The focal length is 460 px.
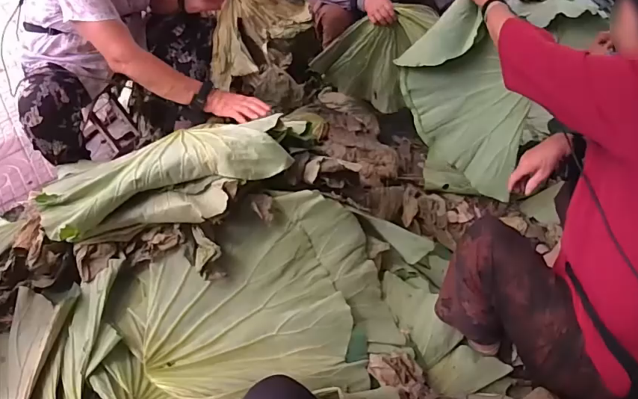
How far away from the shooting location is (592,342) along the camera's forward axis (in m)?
0.668

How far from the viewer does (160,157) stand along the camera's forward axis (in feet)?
2.616

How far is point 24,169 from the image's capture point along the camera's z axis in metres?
1.417

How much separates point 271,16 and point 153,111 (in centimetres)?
64.9

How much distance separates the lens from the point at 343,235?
0.904 m

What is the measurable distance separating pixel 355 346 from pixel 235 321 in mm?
223

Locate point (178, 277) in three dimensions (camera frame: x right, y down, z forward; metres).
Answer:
(-0.253, 0.142, 0.798)

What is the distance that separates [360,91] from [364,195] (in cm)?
66.4

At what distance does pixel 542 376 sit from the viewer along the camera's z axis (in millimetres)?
747

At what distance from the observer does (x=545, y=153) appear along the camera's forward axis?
0.844m

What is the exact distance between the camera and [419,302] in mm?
956

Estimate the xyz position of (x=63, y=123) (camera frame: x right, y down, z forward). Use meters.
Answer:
(-0.601, -0.186, 0.963)

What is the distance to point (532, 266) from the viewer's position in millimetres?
697

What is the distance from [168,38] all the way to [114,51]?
27.5 centimetres

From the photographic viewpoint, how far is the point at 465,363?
870 millimetres

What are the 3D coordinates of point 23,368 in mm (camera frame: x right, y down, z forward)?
(-532, 321, 677)
